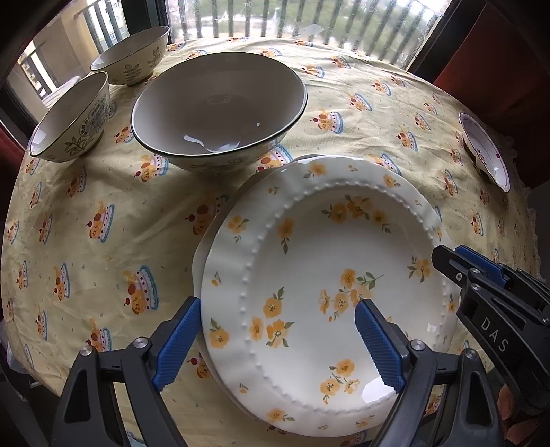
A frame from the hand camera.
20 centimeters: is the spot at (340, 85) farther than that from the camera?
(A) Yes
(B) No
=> A
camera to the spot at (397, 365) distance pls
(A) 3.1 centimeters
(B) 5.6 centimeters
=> B
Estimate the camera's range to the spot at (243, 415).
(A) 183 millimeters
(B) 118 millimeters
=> B
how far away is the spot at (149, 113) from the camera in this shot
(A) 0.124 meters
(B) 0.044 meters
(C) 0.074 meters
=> A
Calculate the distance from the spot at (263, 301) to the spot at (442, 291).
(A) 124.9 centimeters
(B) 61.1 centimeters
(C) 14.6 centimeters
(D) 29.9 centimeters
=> C
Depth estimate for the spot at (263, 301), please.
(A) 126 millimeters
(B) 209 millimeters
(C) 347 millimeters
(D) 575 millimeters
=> A
